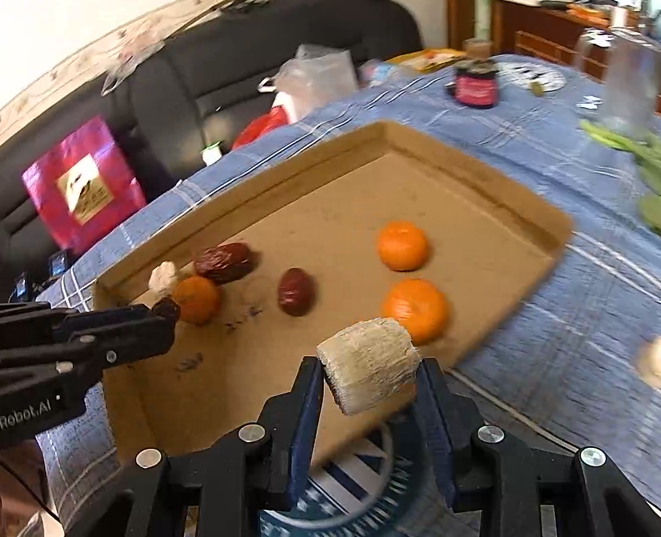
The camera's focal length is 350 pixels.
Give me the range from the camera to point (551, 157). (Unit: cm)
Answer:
~29.7 centimetres
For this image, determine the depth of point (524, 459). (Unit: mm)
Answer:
~60 millimetres
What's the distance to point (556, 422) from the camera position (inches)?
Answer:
~5.8 inches
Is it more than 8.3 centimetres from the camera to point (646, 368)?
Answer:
yes
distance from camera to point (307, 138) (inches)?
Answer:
~14.4 inches
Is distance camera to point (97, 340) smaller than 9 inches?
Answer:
yes
